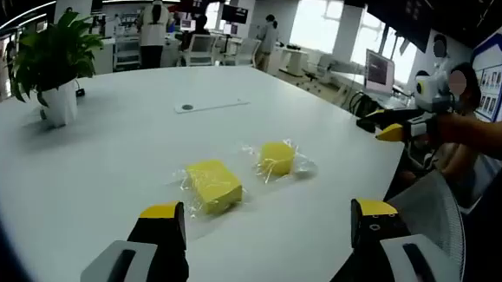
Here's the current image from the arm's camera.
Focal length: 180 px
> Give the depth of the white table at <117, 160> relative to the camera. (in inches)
11.2 inches.
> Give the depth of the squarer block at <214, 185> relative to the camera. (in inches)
10.7 inches.
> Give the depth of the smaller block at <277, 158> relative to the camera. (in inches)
14.8 inches.
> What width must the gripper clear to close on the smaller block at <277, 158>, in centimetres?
7.5 centimetres.
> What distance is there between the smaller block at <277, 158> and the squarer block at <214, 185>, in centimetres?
15.0 centimetres.
